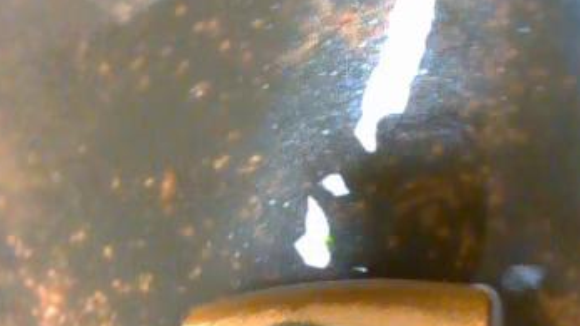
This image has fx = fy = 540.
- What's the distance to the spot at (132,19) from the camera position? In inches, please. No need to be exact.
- 5 inches.
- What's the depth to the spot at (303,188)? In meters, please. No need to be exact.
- 0.11 meters.
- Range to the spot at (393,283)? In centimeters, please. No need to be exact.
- 10 centimeters.
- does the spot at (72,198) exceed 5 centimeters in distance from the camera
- Yes.
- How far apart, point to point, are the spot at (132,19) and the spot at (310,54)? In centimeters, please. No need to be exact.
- 4 centimeters.
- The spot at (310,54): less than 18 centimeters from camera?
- Yes.
